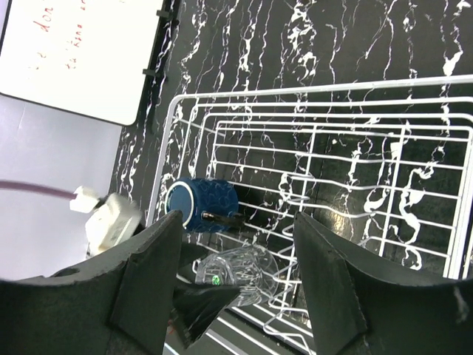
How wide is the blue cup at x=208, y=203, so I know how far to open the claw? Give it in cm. Maybe 7.9cm.
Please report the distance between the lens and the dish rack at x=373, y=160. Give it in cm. Around 36.3cm.
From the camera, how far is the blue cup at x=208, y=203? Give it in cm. About 41.8cm from the camera.
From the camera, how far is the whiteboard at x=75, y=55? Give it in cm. The depth is 64.1cm.
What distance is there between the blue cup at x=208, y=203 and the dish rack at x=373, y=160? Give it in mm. About 228mm apart.
